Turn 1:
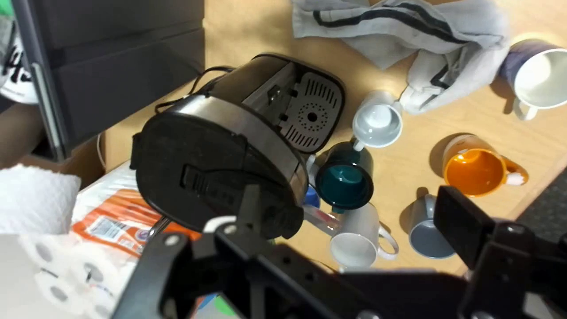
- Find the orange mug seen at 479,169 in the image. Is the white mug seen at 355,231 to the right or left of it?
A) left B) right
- A)
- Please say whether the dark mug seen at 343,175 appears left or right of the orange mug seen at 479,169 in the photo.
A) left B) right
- A)
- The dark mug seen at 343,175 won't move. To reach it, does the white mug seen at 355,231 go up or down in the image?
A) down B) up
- B)
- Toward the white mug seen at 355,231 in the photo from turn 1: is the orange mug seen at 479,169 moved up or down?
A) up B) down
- B)
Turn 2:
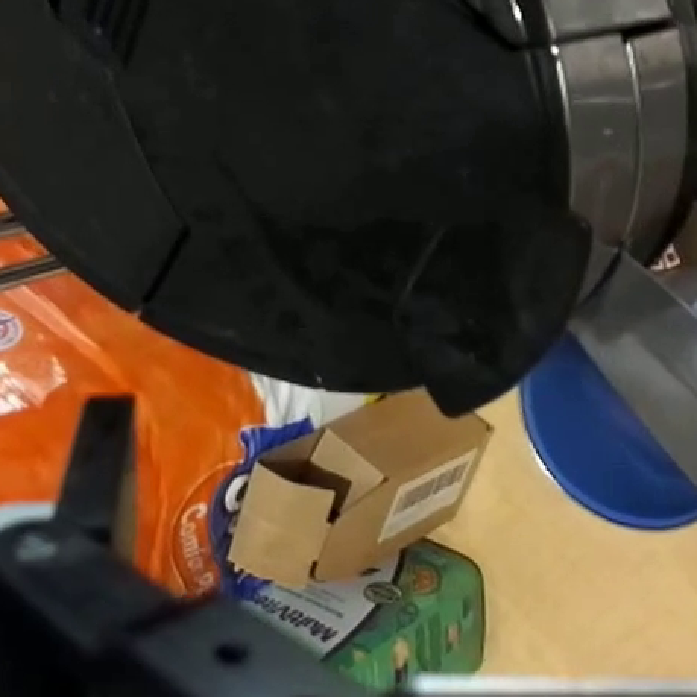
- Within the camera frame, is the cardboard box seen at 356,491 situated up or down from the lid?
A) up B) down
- B)
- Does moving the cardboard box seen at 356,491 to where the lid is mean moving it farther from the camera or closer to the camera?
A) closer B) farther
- A)
